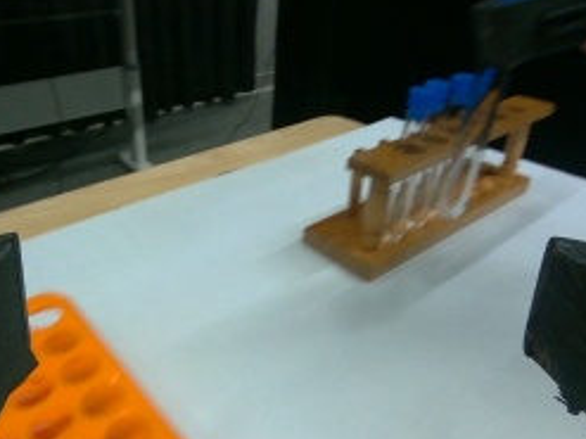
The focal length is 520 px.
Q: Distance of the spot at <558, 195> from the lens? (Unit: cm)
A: ~52.5 cm.
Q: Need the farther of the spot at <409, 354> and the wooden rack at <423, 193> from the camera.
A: The wooden rack at <423, 193>.
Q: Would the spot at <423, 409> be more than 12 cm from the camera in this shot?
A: Yep.
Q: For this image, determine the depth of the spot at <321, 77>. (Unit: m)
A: ~1.581 m.
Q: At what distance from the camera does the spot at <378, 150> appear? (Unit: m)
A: ~0.368 m.
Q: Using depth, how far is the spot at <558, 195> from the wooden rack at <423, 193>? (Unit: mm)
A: ~189 mm.
